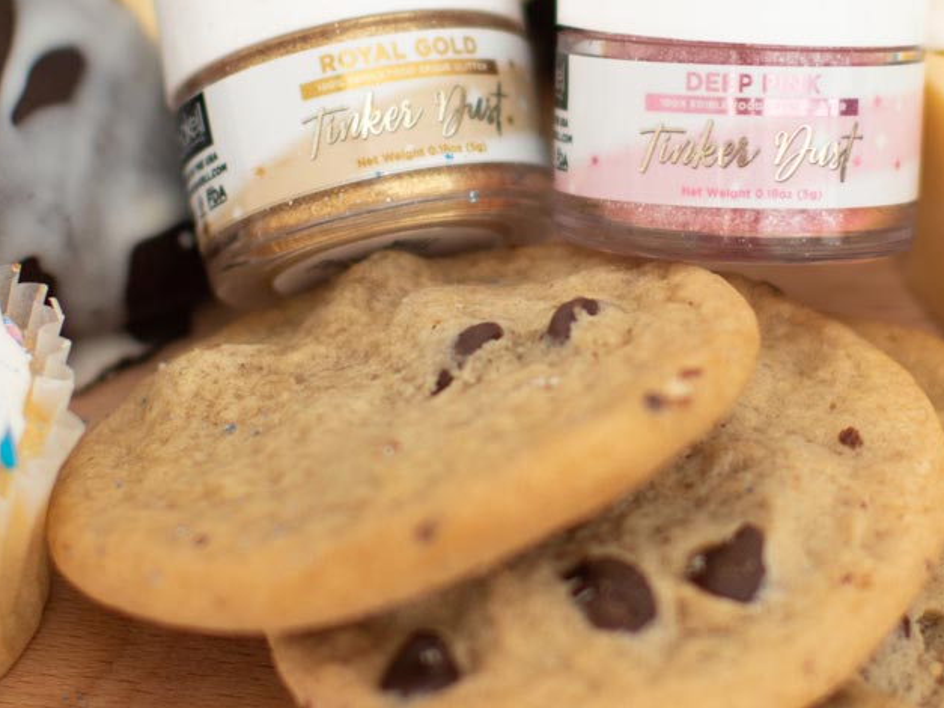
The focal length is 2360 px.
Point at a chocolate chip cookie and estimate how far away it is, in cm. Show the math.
Position in the image: (393, 433)
Edges: (56, 547), (749, 312)
Size in the image = sqrt((749 - 56)^2 + (547 - 312)^2) = 732 px
True size: about 5.8 cm
Distance = focal length * true size / size in the image = 2360 * 5.8 / 732 = 18.7 cm
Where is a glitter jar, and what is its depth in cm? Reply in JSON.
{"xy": [351, 92], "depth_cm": 21.1}
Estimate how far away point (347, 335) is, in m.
0.208
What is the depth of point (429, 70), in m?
0.214
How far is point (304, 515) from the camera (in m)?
0.179
